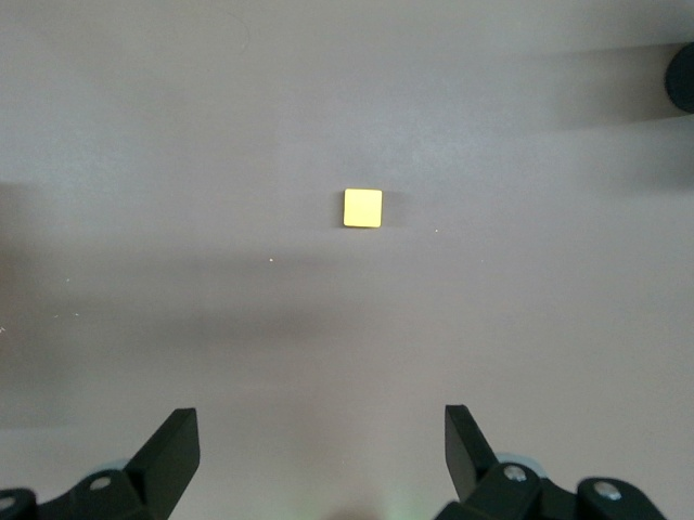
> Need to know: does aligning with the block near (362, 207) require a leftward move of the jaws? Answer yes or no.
no
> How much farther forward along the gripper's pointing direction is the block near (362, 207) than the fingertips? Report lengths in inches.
16.2 inches
